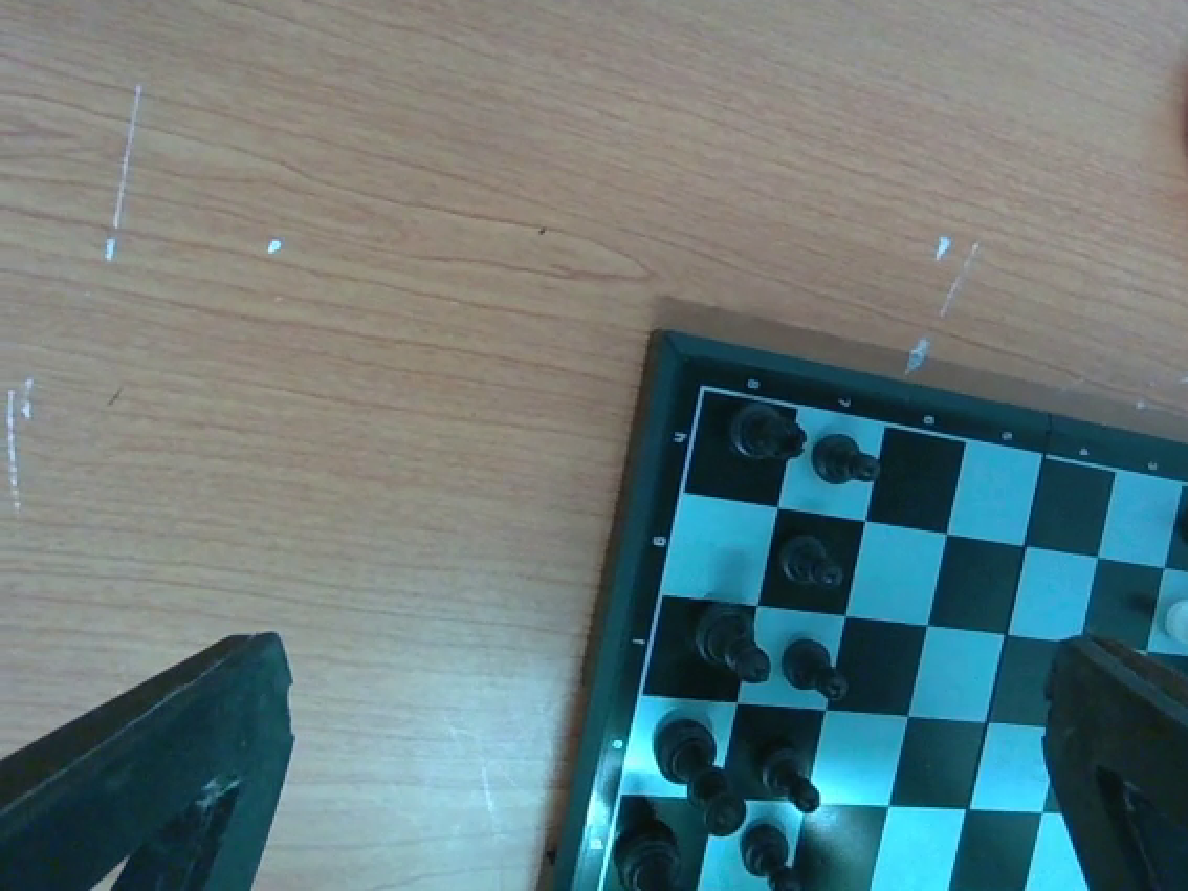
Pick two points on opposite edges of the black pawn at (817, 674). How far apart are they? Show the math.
Real span ≈ 2.4 cm
Opposite edges: (789, 646), (841, 698)
Apparent span = √((841 - 789)² + (698 - 646)²) = 74 px
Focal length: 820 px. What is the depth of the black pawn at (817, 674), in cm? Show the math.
Distance from the camera = focal length · real span / apparent span = 820 · 2.4 / 74 = 26.6 cm
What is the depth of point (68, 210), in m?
0.212
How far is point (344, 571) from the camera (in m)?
0.238
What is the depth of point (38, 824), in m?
0.059
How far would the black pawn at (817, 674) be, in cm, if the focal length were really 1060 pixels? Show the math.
Distance from the camera = focal length · real span / apparent span = 1060 · 2.4 / 74 = 34.4 cm
